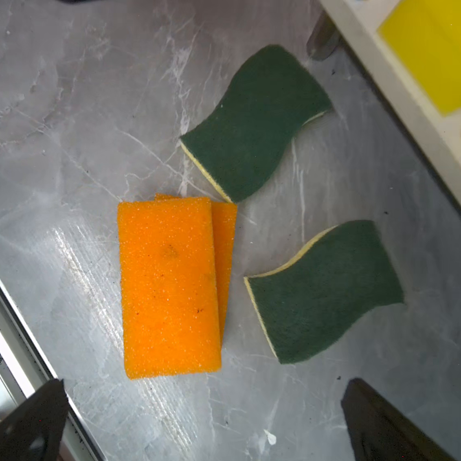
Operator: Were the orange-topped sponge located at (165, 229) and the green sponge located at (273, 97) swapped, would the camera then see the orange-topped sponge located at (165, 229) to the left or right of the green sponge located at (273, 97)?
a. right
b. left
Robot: a
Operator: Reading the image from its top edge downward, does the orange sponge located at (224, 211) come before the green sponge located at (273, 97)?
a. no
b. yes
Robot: a
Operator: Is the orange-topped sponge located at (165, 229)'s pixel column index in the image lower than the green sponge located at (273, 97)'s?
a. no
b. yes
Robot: b
